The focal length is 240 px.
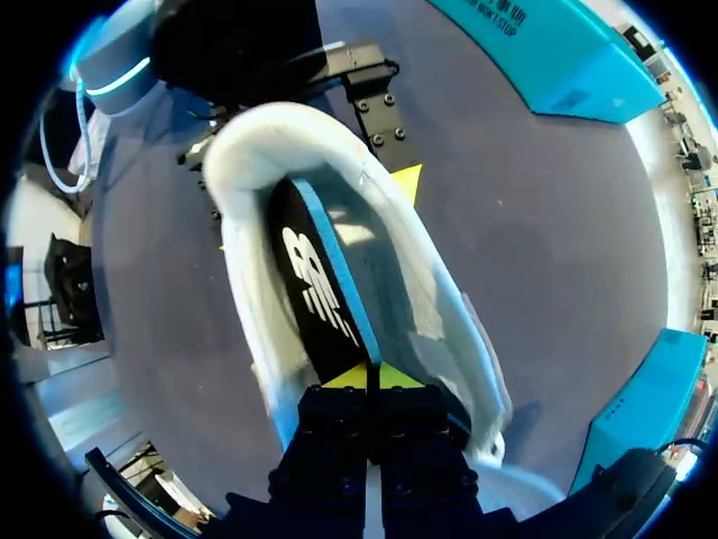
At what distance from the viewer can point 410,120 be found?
0.542 ft

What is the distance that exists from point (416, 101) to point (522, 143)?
0.351 ft

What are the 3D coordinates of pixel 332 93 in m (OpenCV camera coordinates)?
(-0.038, -0.164, 0.164)

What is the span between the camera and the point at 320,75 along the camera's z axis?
0.258ft

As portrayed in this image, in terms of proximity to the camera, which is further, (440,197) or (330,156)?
(440,197)

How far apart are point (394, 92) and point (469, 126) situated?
73 mm

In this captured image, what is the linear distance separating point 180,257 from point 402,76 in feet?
0.882

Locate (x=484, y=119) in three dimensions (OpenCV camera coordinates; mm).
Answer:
(101, -144, 166)

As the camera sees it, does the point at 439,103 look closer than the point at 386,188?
No

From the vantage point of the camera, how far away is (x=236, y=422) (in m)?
0.169

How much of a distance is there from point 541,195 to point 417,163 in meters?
0.146

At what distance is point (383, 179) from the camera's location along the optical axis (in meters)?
0.075

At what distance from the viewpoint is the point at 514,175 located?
168 millimetres

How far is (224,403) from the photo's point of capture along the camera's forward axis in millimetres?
168

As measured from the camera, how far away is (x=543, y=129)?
0.167 m

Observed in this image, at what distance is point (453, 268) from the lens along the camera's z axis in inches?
6.65

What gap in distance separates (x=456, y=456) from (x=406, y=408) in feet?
0.083

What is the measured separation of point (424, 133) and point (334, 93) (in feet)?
0.294

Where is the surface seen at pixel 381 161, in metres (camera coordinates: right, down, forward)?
(0.003, -0.056, 0.106)

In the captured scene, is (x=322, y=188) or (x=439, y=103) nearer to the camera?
(x=322, y=188)

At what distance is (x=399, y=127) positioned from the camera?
10.3cm
